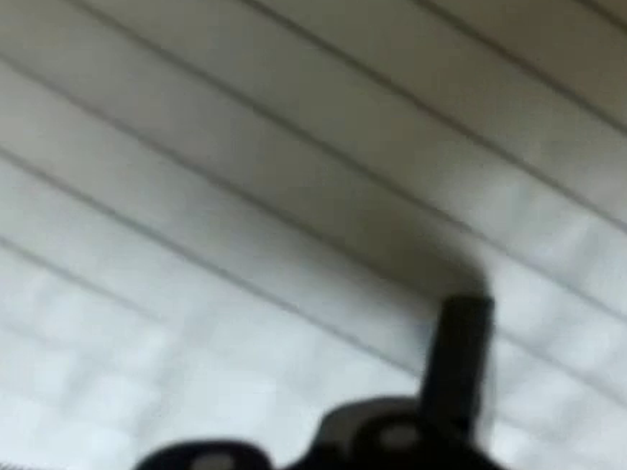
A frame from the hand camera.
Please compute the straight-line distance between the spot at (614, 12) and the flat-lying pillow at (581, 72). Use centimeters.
1 centimeter.
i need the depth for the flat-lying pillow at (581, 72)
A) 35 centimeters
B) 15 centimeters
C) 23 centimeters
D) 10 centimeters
B
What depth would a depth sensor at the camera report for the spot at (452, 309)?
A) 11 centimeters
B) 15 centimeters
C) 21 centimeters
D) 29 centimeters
B
